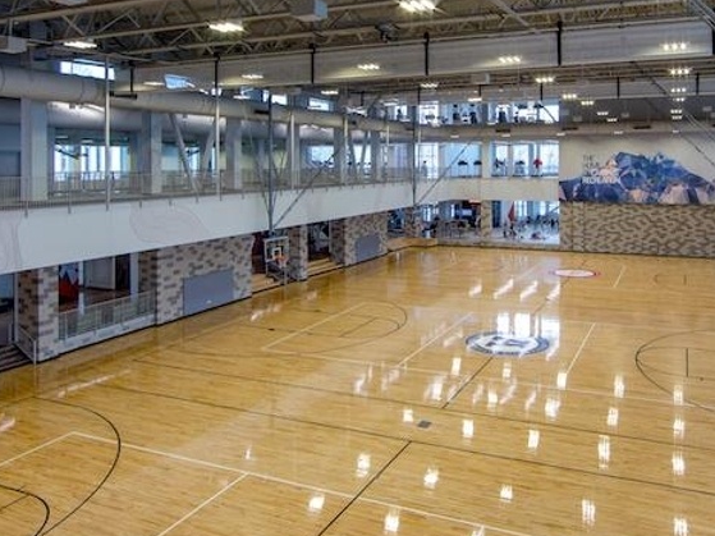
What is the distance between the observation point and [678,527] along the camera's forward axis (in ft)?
31.5

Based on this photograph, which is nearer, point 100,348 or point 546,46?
point 546,46

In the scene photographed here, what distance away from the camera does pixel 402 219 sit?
153 feet

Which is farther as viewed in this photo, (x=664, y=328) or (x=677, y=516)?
(x=664, y=328)

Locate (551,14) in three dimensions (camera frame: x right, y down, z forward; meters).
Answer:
(5.19, -6.76, 15.97)

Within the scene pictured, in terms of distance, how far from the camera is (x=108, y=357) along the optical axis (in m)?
18.8

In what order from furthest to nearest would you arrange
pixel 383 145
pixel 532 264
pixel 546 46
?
pixel 383 145 > pixel 532 264 > pixel 546 46

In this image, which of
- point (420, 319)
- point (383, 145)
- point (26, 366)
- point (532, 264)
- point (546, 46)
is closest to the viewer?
point (546, 46)

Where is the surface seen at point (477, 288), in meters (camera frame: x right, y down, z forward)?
(5.29, 0.71, 27.77)

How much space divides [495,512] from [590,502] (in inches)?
61.5

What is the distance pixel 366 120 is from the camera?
3181 cm

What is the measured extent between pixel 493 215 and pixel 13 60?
123 ft

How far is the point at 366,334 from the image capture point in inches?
816

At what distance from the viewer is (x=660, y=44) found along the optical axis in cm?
1314

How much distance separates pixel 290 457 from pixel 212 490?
1624mm

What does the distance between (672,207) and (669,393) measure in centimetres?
2348

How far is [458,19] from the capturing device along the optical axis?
530 inches

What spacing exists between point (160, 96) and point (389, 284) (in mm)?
13475

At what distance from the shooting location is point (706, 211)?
34401mm

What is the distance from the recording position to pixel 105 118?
18.0 metres

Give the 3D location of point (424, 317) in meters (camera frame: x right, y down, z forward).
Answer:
(2.41, 1.59, 22.78)

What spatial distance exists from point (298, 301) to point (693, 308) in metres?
14.9

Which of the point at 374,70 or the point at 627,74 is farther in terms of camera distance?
the point at 627,74
